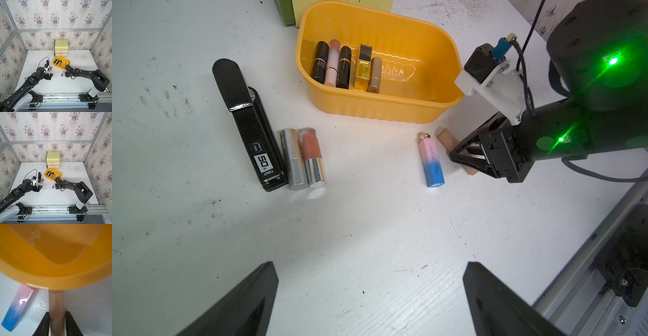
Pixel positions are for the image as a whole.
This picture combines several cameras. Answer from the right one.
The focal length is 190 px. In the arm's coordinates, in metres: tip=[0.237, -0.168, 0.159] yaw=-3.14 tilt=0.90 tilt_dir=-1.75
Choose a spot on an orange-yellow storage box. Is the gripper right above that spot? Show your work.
Orange-yellow storage box: at (381, 111)
Where the gripper would land: (349, 261)
Offset right in the image ~ 0.034 m
Offset up in the image ~ 0.189 m
Image right, in the arm's axes = (cos(yaw), sin(yaw)) = (cos(-3.14), sin(-3.14)) = (-1.000, -0.002)
Image up, in the arm's axes = (-sin(yaw), cos(yaw)) = (0.002, -1.000)
Move = offset right * image right + offset up * image up = 0.034 * (-1.000, -0.002) + 0.189 * (0.002, -1.000) = (-0.034, -0.189) m
New position = tip + move = (0.237, -0.168) + (-0.034, -0.189) = (0.203, -0.357) m
Distance to move = sqrt((-0.034)**2 + (-0.189)**2) = 0.192 m
Lined up (within 0.02 m)? 0.192 >= 0.02, so no
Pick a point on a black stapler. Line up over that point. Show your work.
Black stapler: at (248, 125)
Where the gripper would land: (349, 261)
Offset right in the image ~ -0.127 m
Offset up in the image ~ 0.133 m
Image right, in the arm's axes = (cos(yaw), sin(yaw)) = (cos(-3.14), sin(-3.14)) = (-1.000, -0.002)
Image up, in the arm's axes = (-sin(yaw), cos(yaw)) = (0.002, -1.000)
Move = offset right * image right + offset up * image up = -0.127 * (-1.000, -0.002) + 0.133 * (0.002, -1.000) = (0.127, -0.133) m
New position = tip + move = (0.237, -0.168) + (0.127, -0.133) = (0.364, -0.301) m
Distance to move = sqrt(0.127**2 + (-0.133)**2) = 0.184 m
Lined up before the move (within 0.02 m)? 0.184 >= 0.02, so no
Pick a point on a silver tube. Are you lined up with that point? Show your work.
Silver tube: at (293, 160)
Where the gripper would land: (349, 261)
Offset right in the image ~ -0.079 m
Offset up in the image ~ 0.108 m
Image right, in the arm's axes = (cos(yaw), sin(yaw)) = (cos(-3.14), sin(-3.14)) = (-1.000, -0.002)
Image up, in the arm's axes = (-sin(yaw), cos(yaw)) = (0.002, -1.000)
Move = offset right * image right + offset up * image up = -0.079 * (-1.000, -0.002) + 0.108 * (0.002, -1.000) = (0.079, -0.108) m
New position = tip + move = (0.237, -0.168) + (0.079, -0.108) = (0.316, -0.276) m
Distance to move = sqrt(0.079**2 + (-0.108)**2) = 0.134 m
Lined up (within 0.02 m)? 0.134 >= 0.02, so no
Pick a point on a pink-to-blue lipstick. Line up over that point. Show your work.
Pink-to-blue lipstick: at (430, 158)
Where the gripper would land: (349, 261)
Offset right in the image ~ 0.113 m
Offset up in the image ~ 0.131 m
Image right, in the arm's axes = (cos(yaw), sin(yaw)) = (cos(-3.14), sin(-3.14)) = (-1.000, -0.002)
Image up, in the arm's axes = (-sin(yaw), cos(yaw)) = (0.002, -1.000)
Move = offset right * image right + offset up * image up = 0.113 * (-1.000, -0.002) + 0.131 * (0.002, -1.000) = (-0.113, -0.131) m
New position = tip + move = (0.237, -0.168) + (-0.113, -0.131) = (0.124, -0.299) m
Distance to move = sqrt((-0.113)**2 + (-0.131)**2) = 0.173 m
Lined up before the move (within 0.02 m)? 0.173 >= 0.02, so no
